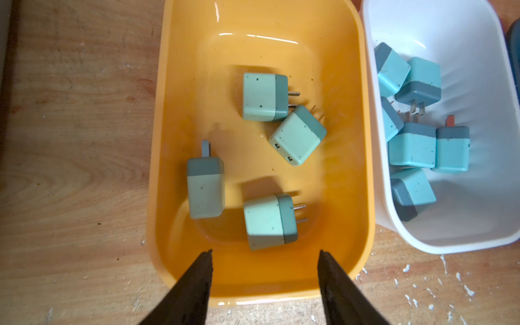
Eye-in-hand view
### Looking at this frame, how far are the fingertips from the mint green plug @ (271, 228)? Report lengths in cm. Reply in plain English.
Roughly 7.0 cm.

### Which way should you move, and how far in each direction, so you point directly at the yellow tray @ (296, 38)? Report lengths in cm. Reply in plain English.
Slide 4.0 cm right and 10.7 cm up.

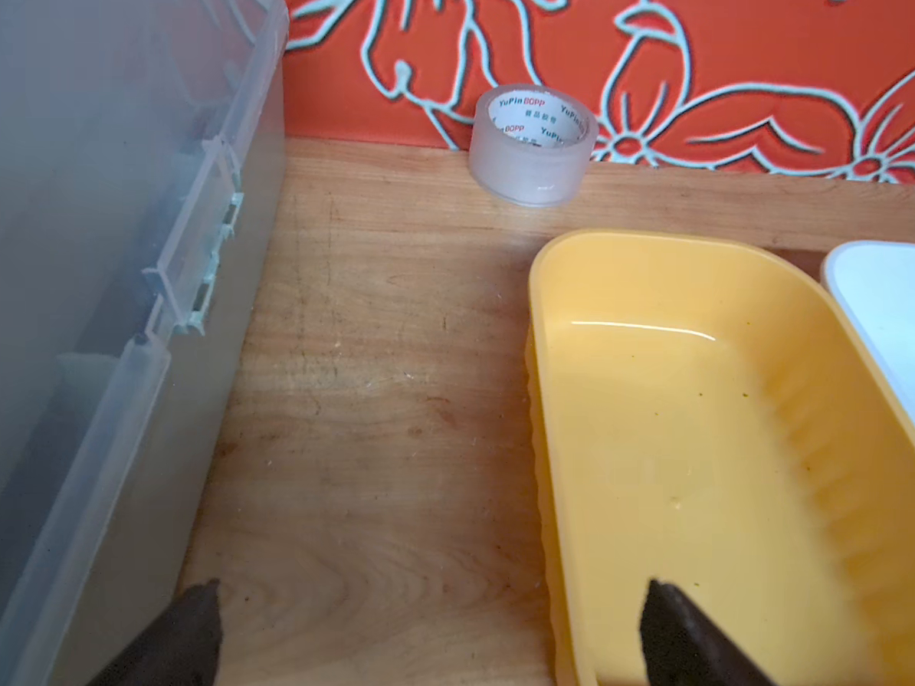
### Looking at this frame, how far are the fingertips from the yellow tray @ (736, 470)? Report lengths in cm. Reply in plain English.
Roughly 24.3 cm.

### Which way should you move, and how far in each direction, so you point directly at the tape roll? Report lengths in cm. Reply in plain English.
Slide 8.3 cm right and 1.2 cm up.

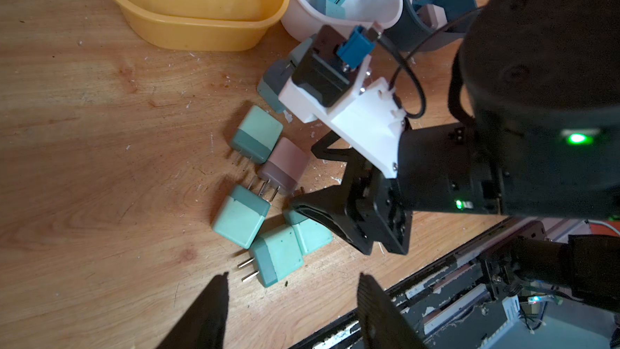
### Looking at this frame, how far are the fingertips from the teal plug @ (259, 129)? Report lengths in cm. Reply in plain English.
Roughly 16.7 cm.

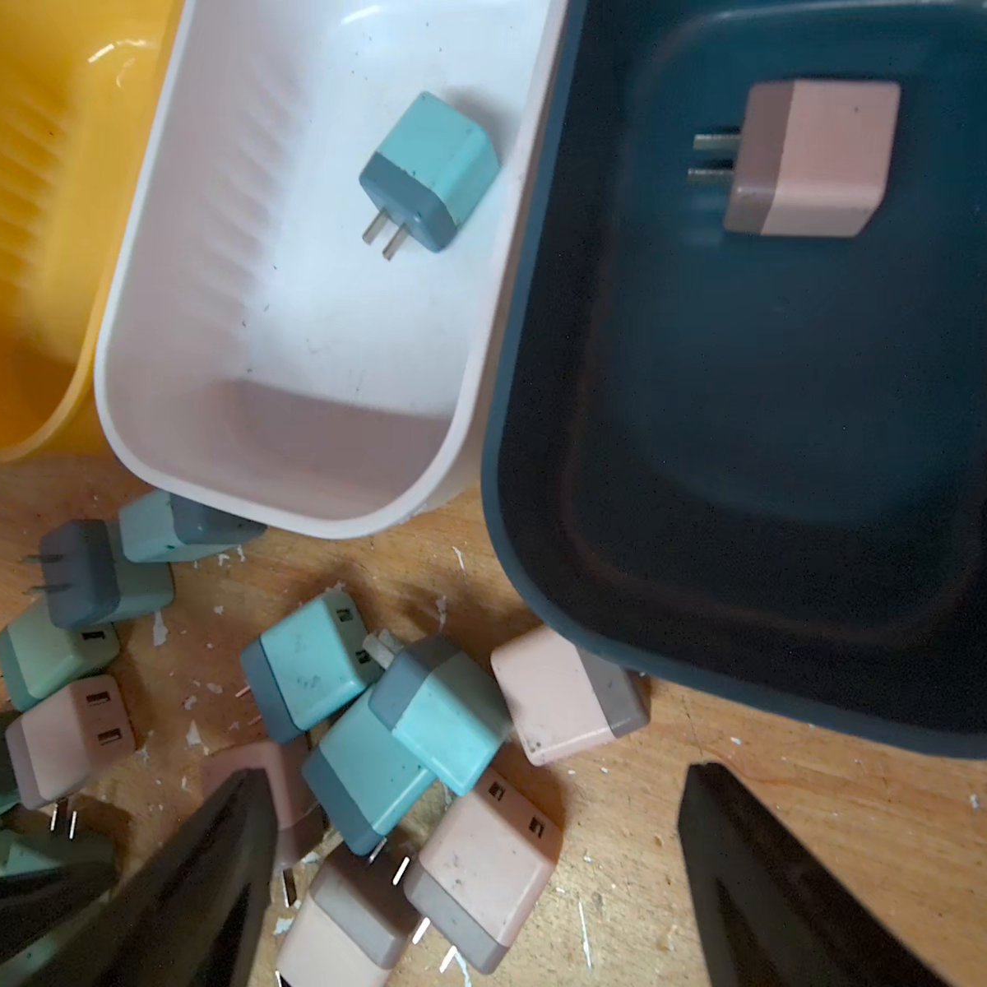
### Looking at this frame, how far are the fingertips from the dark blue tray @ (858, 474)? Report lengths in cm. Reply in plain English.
Roughly 17.2 cm.

